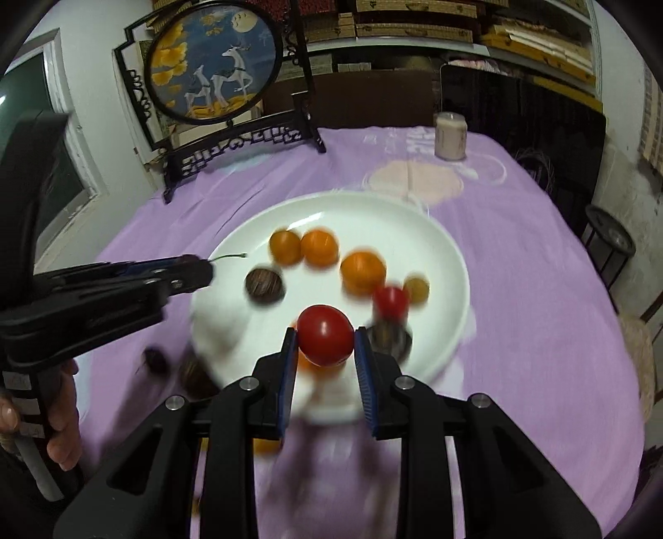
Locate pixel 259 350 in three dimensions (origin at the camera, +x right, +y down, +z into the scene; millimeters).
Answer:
(-60, 69, 207)

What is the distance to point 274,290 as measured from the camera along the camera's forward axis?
0.756 ft

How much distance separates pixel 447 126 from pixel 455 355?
0.409m

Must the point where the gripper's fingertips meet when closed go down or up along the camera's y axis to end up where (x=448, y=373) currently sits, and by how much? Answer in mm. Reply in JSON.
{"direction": "down", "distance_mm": 44}

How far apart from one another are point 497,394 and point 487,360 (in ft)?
0.104

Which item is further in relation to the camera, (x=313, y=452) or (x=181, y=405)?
(x=313, y=452)

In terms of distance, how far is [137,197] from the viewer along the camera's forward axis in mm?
1129

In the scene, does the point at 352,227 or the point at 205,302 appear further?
the point at 352,227

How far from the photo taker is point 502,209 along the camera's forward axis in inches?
11.60

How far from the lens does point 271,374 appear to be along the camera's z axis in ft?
0.275

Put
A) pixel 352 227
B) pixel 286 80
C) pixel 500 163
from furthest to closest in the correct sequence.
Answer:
pixel 286 80 → pixel 500 163 → pixel 352 227

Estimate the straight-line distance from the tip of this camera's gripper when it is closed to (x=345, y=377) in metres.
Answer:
0.069

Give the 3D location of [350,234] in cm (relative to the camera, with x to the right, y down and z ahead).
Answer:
(2.5, -4.2, 29.1)

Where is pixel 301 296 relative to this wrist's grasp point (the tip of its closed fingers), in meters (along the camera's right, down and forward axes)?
(-0.027, -0.012, 0.114)

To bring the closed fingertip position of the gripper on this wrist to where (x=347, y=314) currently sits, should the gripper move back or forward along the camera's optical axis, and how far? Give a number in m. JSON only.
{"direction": "forward", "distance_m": 0.093}

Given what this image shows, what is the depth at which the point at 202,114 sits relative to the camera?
17.20 inches

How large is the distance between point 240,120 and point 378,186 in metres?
1.078

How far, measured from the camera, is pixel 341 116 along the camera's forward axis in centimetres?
104.3

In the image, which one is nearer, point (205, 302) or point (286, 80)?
point (205, 302)

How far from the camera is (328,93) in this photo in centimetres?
98.2

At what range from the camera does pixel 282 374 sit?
8.4 centimetres

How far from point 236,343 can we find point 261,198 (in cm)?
26.1

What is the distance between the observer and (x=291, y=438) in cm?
15.8

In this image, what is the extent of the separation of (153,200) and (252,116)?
81.9 centimetres

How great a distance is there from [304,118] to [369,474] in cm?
62.3

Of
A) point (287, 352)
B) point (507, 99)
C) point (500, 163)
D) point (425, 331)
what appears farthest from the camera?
point (507, 99)

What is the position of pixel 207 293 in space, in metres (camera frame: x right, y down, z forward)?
(-0.120, 0.023, 0.233)
